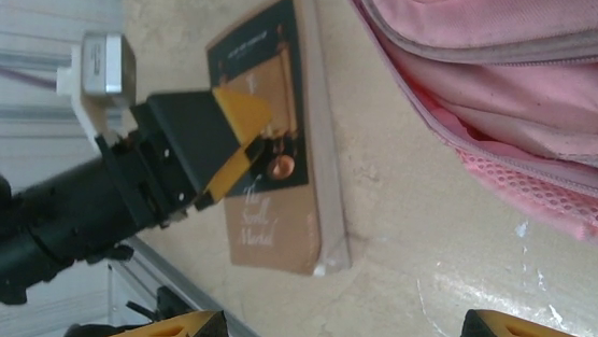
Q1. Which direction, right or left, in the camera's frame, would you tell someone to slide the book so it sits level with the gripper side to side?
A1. Right

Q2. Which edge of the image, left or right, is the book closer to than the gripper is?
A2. Left

